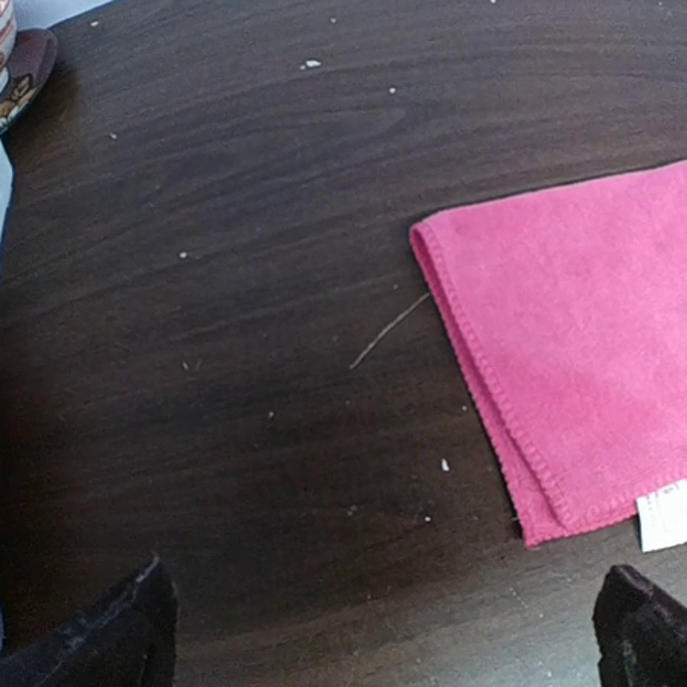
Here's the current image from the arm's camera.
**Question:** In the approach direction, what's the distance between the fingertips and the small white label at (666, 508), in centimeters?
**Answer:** 7.0 cm

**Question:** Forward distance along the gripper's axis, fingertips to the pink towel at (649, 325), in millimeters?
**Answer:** 125 mm

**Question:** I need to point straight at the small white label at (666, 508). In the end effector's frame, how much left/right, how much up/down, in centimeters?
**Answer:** right by 11.2 cm; down by 4.8 cm

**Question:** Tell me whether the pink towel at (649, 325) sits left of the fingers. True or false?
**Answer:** false

